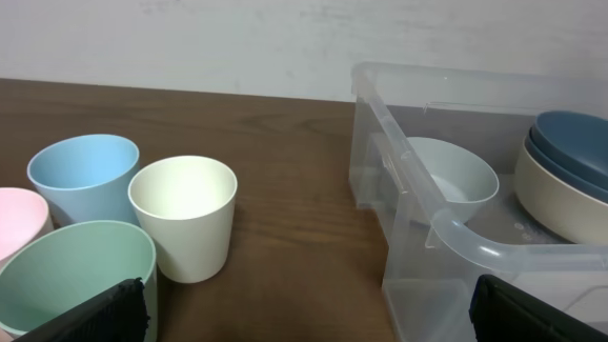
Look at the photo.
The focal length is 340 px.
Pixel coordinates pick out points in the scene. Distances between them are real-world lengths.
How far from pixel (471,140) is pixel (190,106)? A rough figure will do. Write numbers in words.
Forty-one centimetres.

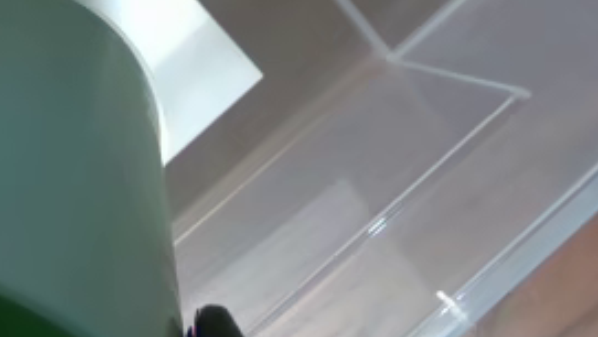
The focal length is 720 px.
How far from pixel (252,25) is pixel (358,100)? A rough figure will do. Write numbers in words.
Five centimetres.

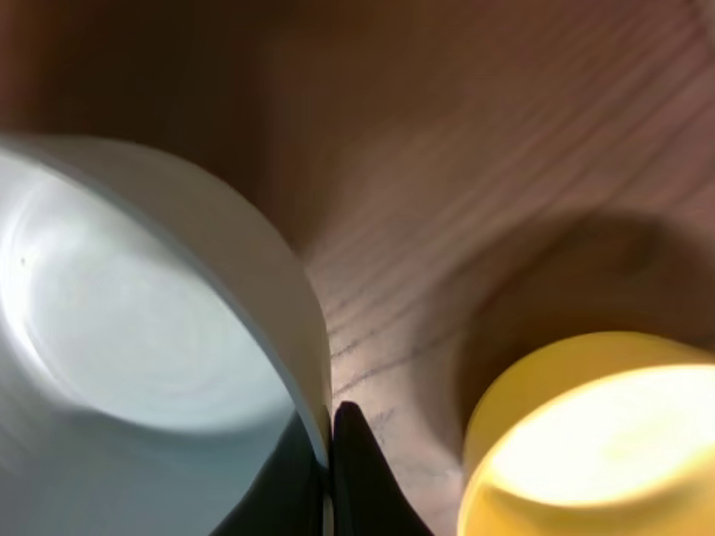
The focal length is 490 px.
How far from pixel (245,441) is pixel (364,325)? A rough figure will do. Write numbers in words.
Seven centimetres.

